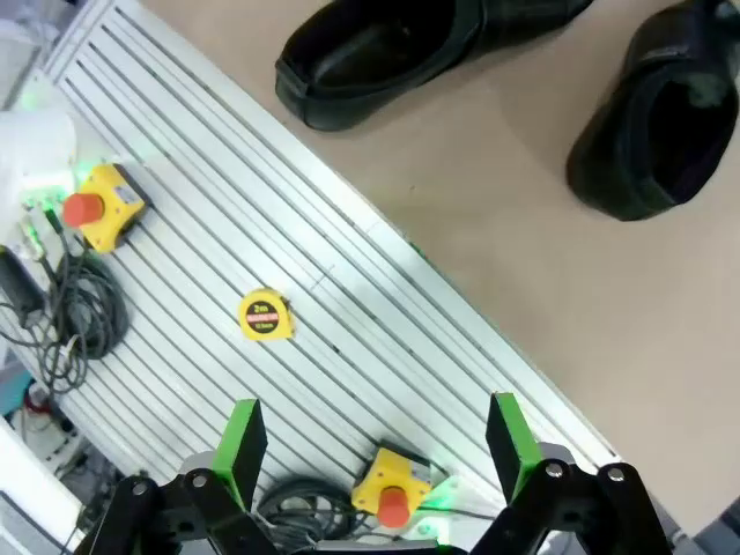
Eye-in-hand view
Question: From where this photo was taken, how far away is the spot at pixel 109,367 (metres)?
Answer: approximately 0.53 metres

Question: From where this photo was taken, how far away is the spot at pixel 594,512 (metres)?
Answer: approximately 0.08 metres

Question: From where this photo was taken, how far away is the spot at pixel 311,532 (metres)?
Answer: approximately 0.53 metres

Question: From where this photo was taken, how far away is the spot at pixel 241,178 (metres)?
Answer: approximately 0.45 metres

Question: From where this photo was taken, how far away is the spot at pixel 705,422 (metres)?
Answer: approximately 0.33 metres

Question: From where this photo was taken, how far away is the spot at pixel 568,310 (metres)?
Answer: approximately 0.32 metres

